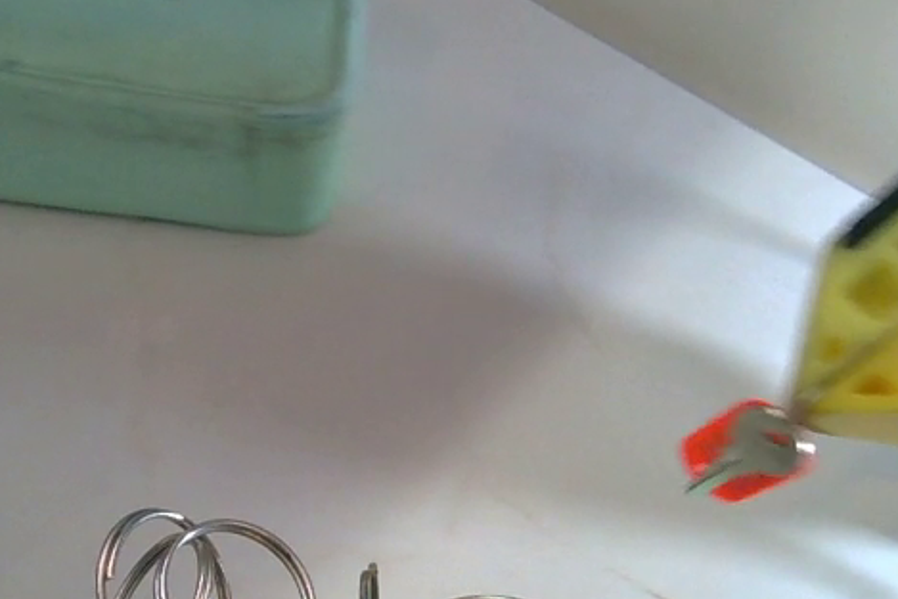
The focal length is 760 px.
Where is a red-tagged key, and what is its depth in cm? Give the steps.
Position in the image: (741, 454)
Opposite edges: (689, 475), (799, 426)
Apparent span = √((799 - 689)² + (475 - 426)²) = 120 px
Physical span ≈ 3.0 cm
Distance = focal length · physical span / apparent span = 760 · 3.0 / 120 = 19.0 cm
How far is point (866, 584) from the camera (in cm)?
39.1
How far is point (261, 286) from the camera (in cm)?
43.5
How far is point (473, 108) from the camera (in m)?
0.569
